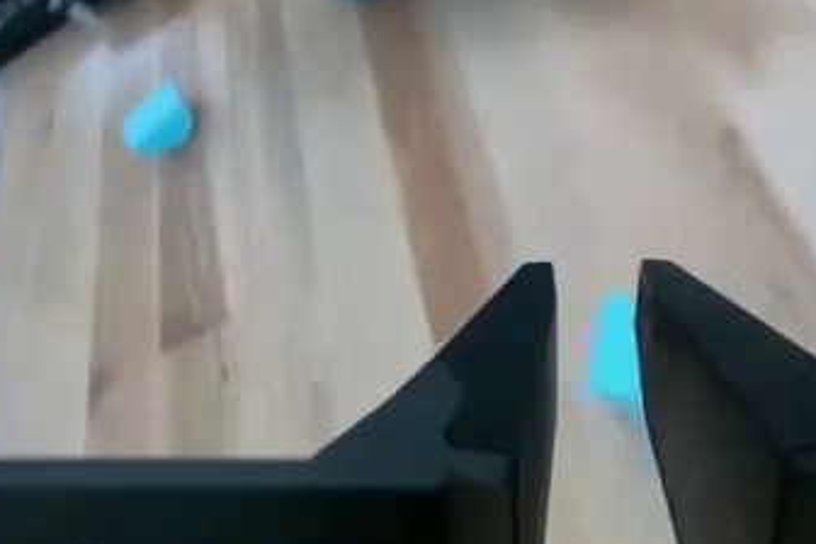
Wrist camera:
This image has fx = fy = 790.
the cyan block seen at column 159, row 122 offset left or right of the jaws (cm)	left 19.4
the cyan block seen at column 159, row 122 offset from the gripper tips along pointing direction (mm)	283
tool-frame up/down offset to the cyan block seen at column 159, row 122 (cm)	down 6.2
